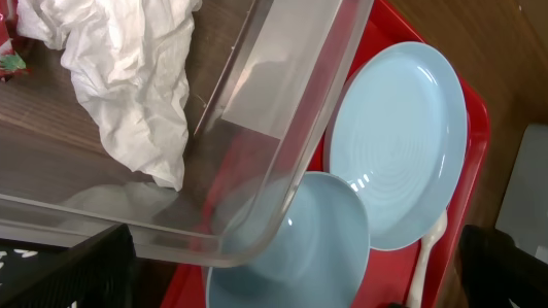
Of the light blue plate seen at column 397, row 131 and the white spoon, the one closer to the gripper's fingertips is the light blue plate.
